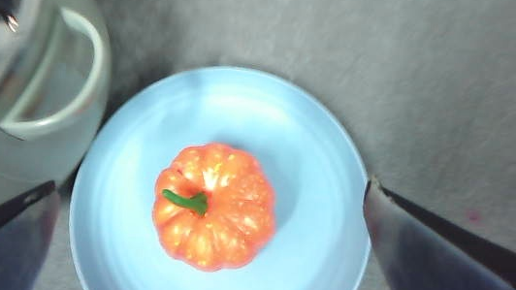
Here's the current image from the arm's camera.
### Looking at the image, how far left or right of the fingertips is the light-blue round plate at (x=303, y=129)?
2.6 inches to the right

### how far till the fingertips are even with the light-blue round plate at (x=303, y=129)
Approx. 7.1 inches

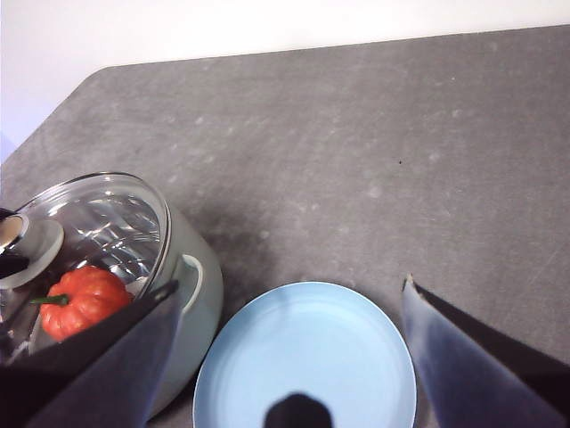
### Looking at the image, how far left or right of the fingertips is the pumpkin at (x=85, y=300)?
7.7 inches to the left

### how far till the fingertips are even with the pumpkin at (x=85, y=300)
Approx. 8.4 inches

